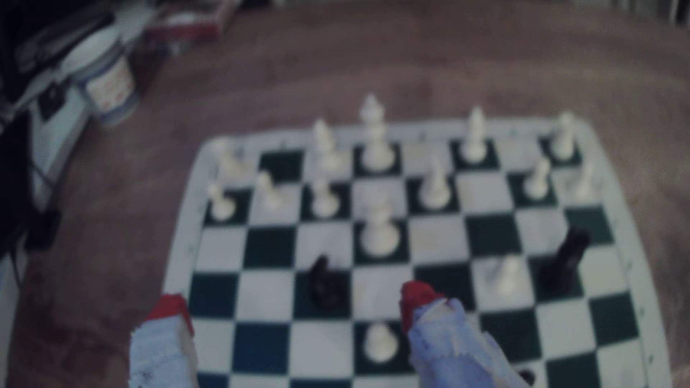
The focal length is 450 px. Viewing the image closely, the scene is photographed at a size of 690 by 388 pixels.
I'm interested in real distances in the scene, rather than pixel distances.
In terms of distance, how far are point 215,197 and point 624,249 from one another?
0.285m

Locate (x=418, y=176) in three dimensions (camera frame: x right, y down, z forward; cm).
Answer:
(3.7, -1.8, 29.5)

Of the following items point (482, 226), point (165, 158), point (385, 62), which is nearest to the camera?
point (482, 226)

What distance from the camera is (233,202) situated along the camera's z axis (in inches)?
11.56

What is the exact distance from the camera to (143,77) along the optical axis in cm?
40.3

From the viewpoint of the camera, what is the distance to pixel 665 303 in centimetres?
22.2

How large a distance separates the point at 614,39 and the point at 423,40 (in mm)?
241

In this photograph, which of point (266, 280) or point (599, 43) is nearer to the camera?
point (266, 280)

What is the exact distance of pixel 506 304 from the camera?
9.38 inches

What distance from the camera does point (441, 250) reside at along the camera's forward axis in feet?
0.860

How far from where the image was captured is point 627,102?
0.335m

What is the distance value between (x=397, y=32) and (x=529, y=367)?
32.8cm

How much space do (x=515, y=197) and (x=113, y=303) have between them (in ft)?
0.934

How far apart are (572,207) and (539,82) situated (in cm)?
13.6

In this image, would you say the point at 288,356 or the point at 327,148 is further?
the point at 327,148

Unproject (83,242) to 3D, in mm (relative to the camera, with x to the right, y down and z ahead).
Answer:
(-222, 31, 285)

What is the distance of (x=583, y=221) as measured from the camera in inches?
10.43

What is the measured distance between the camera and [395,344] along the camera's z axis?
22.9cm

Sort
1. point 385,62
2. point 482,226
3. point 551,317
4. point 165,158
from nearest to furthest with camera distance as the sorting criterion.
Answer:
1. point 551,317
2. point 482,226
3. point 165,158
4. point 385,62

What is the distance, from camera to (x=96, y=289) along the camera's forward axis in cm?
26.1

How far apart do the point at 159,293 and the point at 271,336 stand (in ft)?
0.279

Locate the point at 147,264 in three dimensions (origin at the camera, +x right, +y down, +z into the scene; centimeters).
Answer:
(-14.7, 4.3, 27.0)

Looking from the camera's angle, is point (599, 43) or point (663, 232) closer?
point (663, 232)
